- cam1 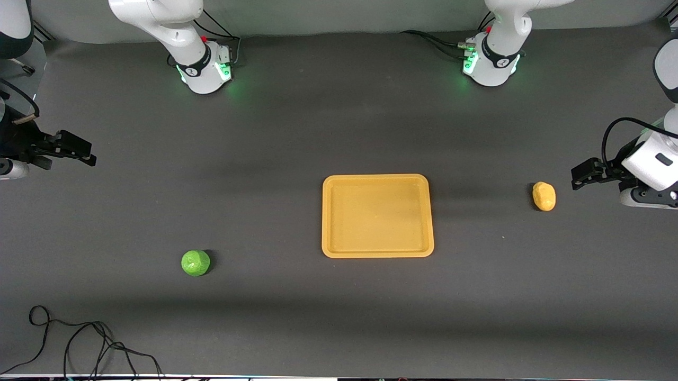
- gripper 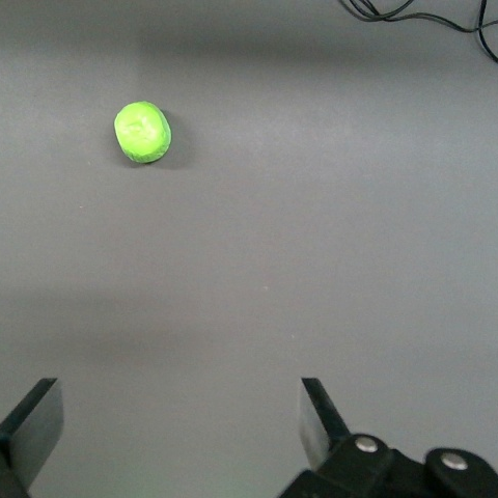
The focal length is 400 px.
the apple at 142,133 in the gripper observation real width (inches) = 3
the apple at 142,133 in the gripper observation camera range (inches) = 19
